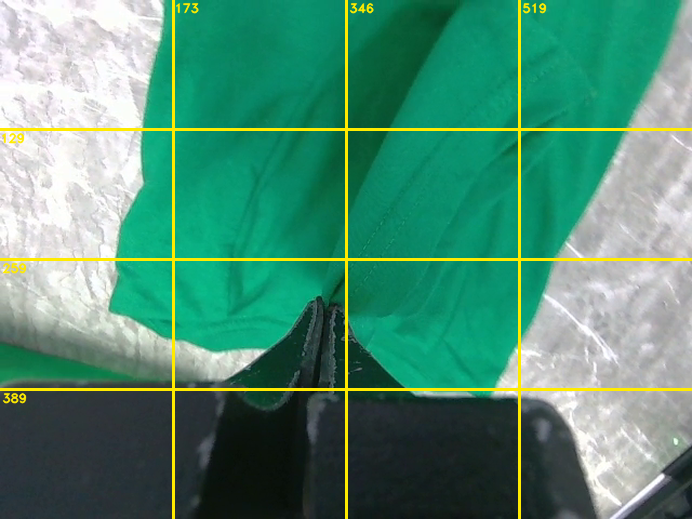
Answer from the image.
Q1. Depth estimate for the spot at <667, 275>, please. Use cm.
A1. 25.4

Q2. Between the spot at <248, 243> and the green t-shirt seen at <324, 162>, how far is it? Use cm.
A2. 6.0

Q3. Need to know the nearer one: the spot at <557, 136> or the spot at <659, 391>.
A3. spot at <557, 136>

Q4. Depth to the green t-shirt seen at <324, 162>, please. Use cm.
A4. 21.1

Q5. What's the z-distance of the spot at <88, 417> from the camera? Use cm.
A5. 3.2

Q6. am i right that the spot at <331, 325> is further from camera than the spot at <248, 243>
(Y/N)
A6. N

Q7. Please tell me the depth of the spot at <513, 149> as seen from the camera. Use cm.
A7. 19.4

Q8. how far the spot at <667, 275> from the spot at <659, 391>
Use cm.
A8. 10.3

